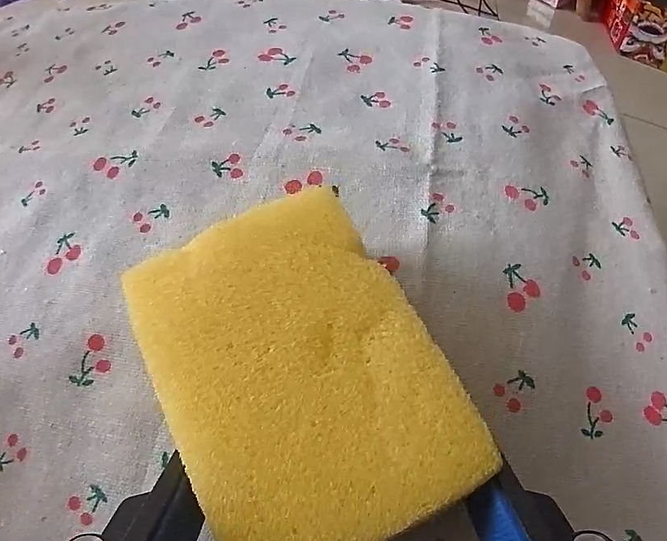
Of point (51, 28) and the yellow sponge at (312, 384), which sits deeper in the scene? point (51, 28)
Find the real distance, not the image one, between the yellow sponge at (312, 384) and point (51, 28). 28.6cm
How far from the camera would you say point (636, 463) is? 12.6cm
